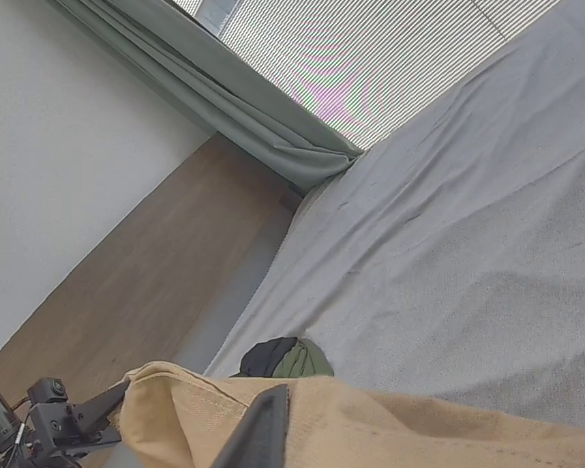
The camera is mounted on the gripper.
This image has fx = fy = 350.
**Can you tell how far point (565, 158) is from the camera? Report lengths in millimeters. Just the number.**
396

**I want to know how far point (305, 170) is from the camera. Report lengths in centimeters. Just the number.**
133.8

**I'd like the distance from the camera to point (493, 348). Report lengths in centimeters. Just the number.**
32.8

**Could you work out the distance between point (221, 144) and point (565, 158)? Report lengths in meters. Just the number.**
1.260

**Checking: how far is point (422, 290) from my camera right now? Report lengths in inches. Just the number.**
19.3

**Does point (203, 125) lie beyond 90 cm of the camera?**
Yep.

